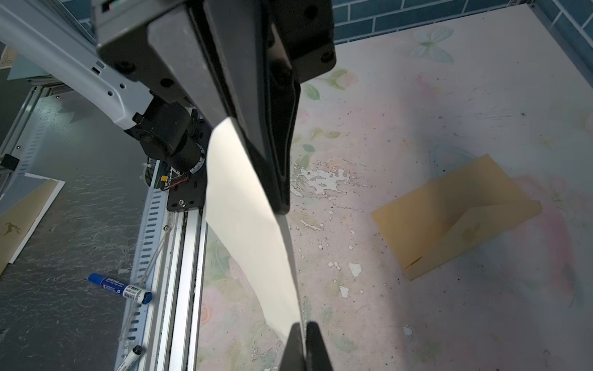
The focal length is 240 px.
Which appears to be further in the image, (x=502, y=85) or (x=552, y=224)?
(x=502, y=85)

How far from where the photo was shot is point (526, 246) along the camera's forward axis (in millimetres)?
340

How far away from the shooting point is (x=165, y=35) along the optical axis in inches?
3.64

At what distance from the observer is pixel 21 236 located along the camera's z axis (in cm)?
50.6

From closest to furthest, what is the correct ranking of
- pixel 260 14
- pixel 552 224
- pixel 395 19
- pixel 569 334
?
pixel 260 14
pixel 569 334
pixel 552 224
pixel 395 19

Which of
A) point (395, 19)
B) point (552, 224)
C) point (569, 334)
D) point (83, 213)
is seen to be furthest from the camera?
point (395, 19)

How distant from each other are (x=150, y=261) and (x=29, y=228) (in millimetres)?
308

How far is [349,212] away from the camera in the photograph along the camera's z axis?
0.408m

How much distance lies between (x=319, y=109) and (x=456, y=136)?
10.17 inches

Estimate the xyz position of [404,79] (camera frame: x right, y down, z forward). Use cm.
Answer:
(22.4, -20.2, 50.8)

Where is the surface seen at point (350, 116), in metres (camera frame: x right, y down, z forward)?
(0.109, -0.127, 0.493)

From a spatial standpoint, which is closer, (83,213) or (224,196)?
(224,196)

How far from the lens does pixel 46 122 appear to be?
65.2cm

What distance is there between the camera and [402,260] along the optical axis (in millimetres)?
361

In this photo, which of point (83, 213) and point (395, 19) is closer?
point (83, 213)

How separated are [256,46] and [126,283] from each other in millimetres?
483

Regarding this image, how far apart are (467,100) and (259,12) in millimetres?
510

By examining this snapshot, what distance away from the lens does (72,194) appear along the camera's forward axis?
53.3 cm

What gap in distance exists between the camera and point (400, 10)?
0.593 metres

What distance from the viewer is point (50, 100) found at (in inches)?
27.19

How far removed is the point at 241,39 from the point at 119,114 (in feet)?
1.124

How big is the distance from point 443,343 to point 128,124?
0.515m

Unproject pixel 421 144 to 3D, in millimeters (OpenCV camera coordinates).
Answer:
(225, -68, 438)
